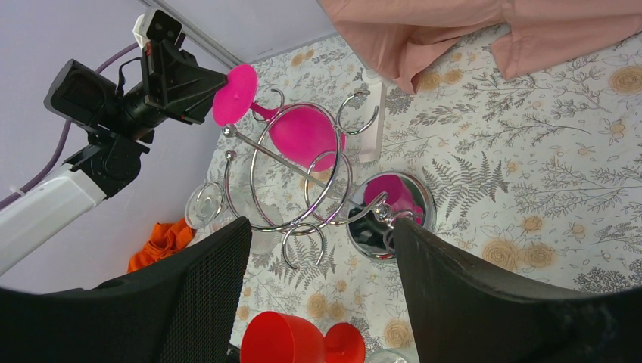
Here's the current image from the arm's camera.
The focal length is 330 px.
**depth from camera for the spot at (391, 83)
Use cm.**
61.3

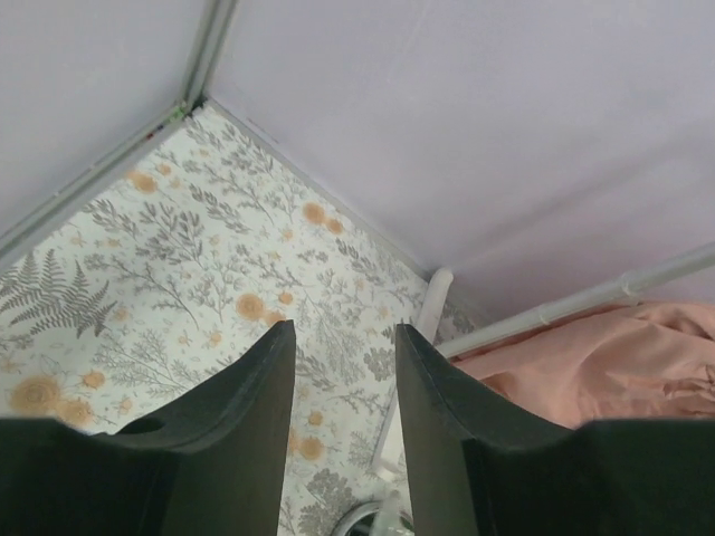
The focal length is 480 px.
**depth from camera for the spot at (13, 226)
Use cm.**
55.7

